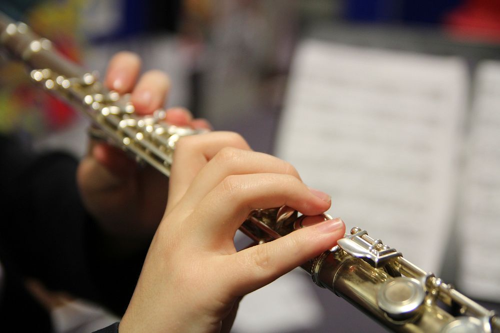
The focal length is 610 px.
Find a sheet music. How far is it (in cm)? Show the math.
Pixel: (378, 140)
Endpoints: (324, 42), (440, 265)
Span in the image = √((440 - 324)² + (265 - 42)²) = 251 px
True span ≈ 31.0 cm
Depth = focal length × true span / span in the image = 610 × 31.0 / 251 = 75.3 cm
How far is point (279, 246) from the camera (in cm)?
44.4
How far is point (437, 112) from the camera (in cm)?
74.3
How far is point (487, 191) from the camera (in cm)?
69.4
